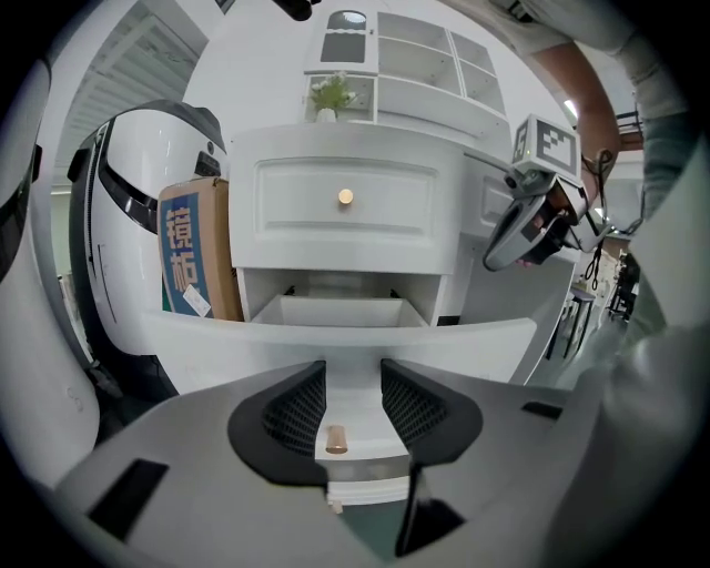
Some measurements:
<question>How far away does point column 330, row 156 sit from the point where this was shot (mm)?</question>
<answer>About 212 mm.</answer>
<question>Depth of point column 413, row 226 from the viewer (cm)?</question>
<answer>About 25.0 cm.</answer>
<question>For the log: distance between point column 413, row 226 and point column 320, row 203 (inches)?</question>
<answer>About 5.8 in.</answer>
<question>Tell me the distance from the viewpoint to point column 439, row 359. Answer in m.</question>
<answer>About 0.107 m.</answer>
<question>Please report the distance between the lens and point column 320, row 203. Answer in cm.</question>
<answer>About 23.2 cm.</answer>
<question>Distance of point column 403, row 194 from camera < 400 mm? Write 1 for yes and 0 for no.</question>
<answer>1</answer>
